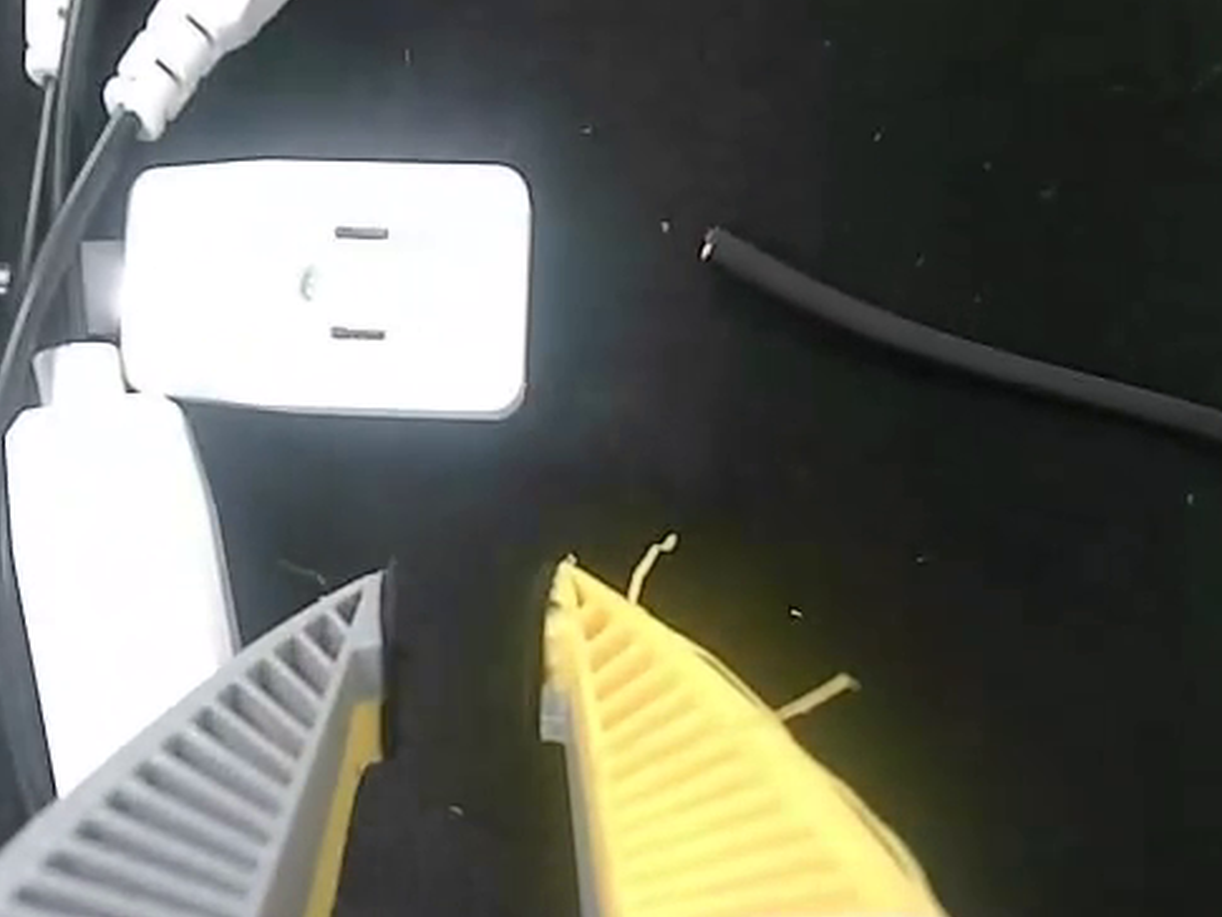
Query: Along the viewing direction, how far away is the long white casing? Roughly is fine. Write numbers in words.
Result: Thirteen centimetres
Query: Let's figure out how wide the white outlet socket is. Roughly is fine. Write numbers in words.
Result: Three centimetres
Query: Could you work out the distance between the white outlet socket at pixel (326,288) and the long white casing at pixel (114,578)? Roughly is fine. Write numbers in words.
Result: Four centimetres
